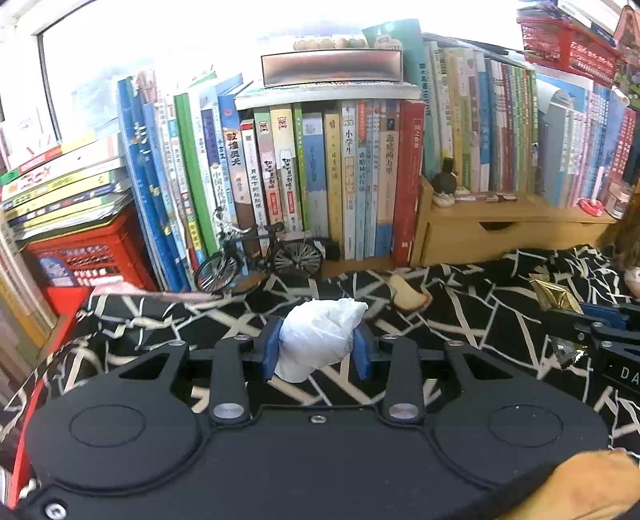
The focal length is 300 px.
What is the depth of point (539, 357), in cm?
27.4
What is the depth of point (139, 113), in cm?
24.9
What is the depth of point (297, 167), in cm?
35.3
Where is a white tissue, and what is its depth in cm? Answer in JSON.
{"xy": [316, 333], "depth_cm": 13.0}
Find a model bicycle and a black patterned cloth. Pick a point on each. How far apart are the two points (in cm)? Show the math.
Model bicycle: at (299, 259), depth ≈ 39.1 cm
Black patterned cloth: at (485, 306), depth ≈ 34.6 cm
Difference in the image plane ≈ 25.3 cm
Depth difference = 39.1 - 34.6 = 4.5 cm
Distance = √(difference in the image plane² + depth difference²) = √(25.3² + 4.5²) = 25.7 cm
